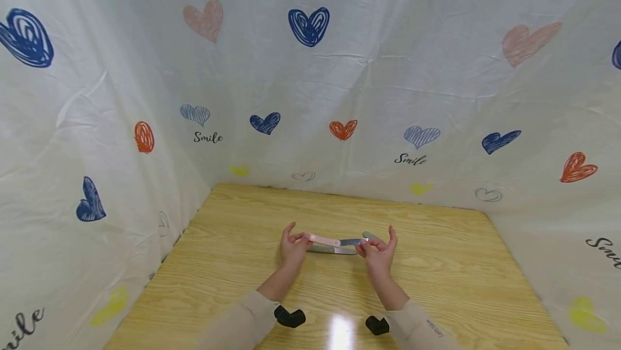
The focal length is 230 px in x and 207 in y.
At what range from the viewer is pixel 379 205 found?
2.752 feet

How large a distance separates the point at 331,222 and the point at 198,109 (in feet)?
1.794

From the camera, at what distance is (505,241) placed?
751mm

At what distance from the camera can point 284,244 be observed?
1.885 feet

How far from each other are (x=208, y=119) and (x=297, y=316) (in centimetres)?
58.2

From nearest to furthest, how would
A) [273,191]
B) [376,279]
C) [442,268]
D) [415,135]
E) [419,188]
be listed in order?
[376,279], [415,135], [442,268], [419,188], [273,191]

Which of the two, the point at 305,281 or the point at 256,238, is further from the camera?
the point at 256,238

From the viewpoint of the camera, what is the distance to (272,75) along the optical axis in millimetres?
511

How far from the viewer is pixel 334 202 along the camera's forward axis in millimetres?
833

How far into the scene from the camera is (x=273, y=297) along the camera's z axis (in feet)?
1.515

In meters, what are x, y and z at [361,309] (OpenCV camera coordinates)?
(0.122, 0.369, 0.561)

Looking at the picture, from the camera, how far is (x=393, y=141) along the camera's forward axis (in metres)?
0.606

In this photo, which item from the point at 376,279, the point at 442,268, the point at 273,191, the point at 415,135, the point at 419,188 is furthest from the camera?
the point at 273,191

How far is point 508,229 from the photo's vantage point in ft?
2.456

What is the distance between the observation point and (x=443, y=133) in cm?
56.9

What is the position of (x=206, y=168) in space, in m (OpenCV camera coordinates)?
(-0.373, -0.026, 0.792)

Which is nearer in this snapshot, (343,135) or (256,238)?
(343,135)

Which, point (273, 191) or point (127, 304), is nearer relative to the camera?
point (127, 304)

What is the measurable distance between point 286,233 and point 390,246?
265 mm

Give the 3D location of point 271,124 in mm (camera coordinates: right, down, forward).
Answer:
(-113, -154, 614)

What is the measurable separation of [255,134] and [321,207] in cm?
35.9

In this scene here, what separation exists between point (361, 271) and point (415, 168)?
37.0 centimetres

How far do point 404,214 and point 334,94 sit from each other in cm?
54.8
